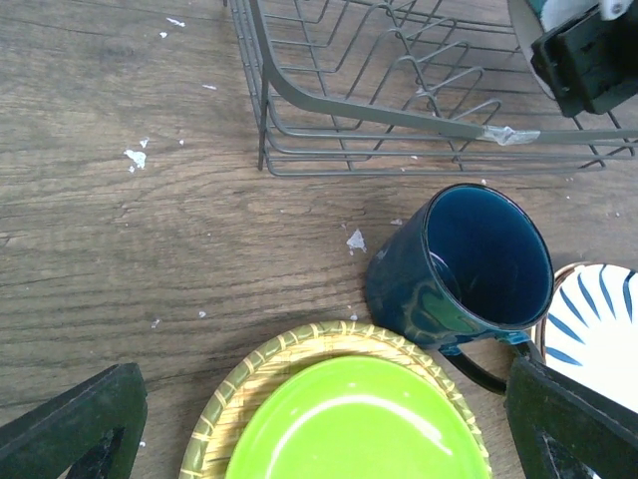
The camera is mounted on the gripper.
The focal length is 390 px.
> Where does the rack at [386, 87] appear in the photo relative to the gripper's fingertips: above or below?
In the photo, the rack at [386, 87] is above the gripper's fingertips.
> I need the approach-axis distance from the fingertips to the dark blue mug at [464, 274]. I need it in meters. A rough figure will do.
0.18 m along the approach axis.
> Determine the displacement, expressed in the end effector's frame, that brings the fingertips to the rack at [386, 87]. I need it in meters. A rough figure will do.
Go 0.06 m right, 0.05 m up and 0.33 m forward.
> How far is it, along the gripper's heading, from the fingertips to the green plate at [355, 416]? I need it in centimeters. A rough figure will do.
Still 9 cm.
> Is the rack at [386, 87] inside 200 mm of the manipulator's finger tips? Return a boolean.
False
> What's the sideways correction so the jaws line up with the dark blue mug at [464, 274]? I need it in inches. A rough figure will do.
From here, 4 in right.
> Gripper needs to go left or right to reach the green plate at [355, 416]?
From what I can see, right.
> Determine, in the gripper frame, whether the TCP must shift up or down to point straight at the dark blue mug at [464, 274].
Shift down.
